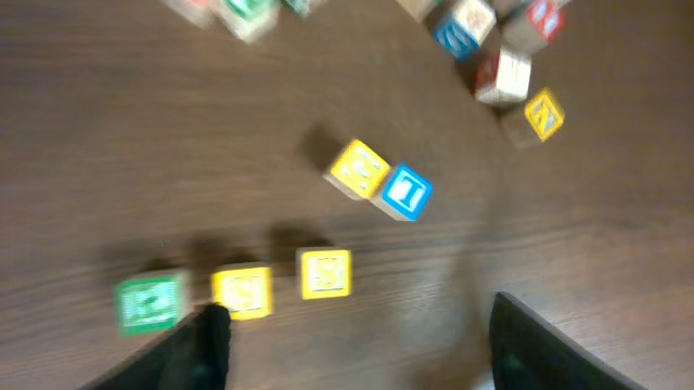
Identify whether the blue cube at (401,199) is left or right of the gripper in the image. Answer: right
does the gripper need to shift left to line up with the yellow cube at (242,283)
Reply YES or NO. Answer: YES
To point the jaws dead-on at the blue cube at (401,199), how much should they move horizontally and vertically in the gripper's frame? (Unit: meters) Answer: right: 0.039 m; down: 0.040 m
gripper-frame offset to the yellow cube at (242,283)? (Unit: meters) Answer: left: 0.064 m; down: 0.072 m; forward: 0.100 m
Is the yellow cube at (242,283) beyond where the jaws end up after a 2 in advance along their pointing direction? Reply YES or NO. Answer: YES
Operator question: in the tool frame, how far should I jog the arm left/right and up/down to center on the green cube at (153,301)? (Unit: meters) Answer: left: 0.112 m; down: 0.073 m
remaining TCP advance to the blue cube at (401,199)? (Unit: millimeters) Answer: 152 mm
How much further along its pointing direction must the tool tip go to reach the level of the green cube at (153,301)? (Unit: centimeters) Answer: 8.5 cm
